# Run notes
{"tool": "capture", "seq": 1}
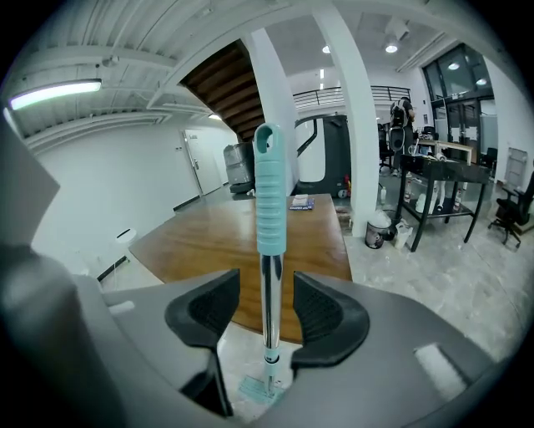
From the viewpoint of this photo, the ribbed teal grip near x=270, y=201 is 0.3 ft away.
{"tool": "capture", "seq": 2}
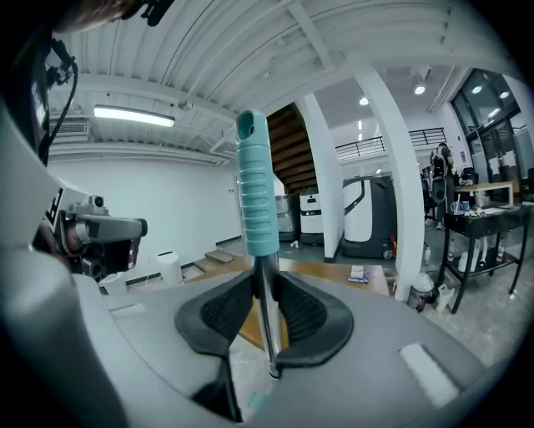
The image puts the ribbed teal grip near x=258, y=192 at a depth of 0.3 ft.
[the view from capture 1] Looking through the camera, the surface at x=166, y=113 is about 6.2 ft away.
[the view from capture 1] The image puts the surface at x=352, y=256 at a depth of 3.4 ft.
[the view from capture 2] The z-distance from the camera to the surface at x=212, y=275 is 2.4 ft.
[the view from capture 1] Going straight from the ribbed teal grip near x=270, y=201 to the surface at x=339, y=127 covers 5.2 ft.
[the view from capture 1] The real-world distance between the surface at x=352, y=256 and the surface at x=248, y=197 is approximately 6.0 ft.
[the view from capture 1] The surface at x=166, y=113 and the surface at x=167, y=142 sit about 2.3 ft from each other.
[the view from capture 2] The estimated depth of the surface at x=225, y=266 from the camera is 2.9 ft.
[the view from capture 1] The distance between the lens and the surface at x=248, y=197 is 7.5 ft.
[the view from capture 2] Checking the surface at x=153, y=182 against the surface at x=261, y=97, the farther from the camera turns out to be the surface at x=153, y=182.
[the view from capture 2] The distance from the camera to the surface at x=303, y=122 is 6.3 ft.
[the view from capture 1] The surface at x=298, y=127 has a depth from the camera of 4.5 ft.
